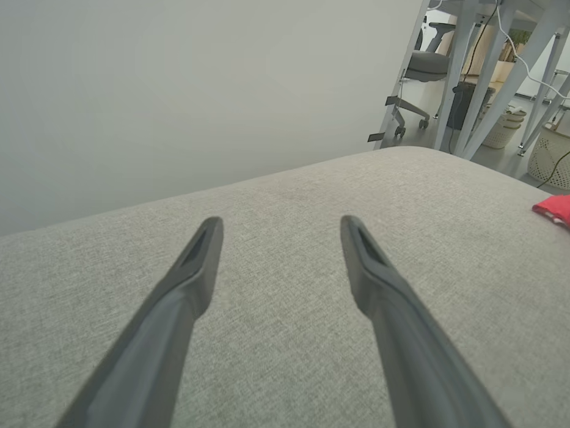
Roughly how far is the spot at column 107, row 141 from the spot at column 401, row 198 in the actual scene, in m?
Looks like 0.382 m.
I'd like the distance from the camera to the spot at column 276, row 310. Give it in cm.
Roughly 16.5 cm from the viewpoint.
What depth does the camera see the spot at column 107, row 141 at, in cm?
Somewhere near 39.0 cm.
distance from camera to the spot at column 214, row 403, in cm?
The spot at column 214, row 403 sits about 12.0 cm away.
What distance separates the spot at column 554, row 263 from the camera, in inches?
Looks like 10.2 in.
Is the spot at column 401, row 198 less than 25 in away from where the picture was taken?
Yes.
